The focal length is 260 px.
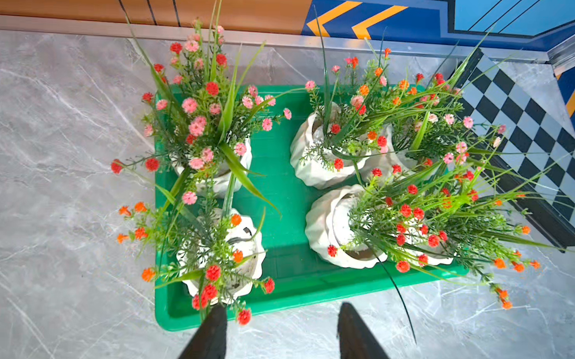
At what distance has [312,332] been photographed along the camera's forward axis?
13.32 inches

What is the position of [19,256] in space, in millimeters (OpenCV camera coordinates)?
(-299, 80, 290)

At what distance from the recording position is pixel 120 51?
1.185 ft

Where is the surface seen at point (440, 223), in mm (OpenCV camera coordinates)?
(150, 40, 260)

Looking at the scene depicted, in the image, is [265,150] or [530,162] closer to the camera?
[265,150]

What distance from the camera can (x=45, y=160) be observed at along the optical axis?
12.37 inches

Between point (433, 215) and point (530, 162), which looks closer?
point (433, 215)

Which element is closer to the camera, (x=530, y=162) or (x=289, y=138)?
(x=289, y=138)

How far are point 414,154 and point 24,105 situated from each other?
0.48 m

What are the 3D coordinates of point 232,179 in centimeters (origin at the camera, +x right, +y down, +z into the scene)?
(-5.2, 0.0, 24.5)

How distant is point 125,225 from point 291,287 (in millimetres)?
213

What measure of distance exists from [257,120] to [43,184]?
0.928ft

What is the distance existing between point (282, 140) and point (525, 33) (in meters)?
0.55

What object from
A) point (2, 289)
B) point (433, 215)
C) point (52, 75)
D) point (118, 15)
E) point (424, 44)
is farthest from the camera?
point (424, 44)

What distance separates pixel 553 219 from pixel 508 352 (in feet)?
0.66

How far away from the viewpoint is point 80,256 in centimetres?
30.3

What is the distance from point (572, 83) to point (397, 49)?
16.72 inches

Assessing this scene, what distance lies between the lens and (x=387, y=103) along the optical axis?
0.25 metres

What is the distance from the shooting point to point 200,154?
0.20m

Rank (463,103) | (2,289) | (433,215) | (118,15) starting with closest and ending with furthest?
(433,215) < (2,289) < (118,15) < (463,103)

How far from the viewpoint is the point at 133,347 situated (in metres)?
0.30

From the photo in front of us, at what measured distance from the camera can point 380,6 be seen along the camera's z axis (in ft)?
1.36

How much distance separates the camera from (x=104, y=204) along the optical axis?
318 mm
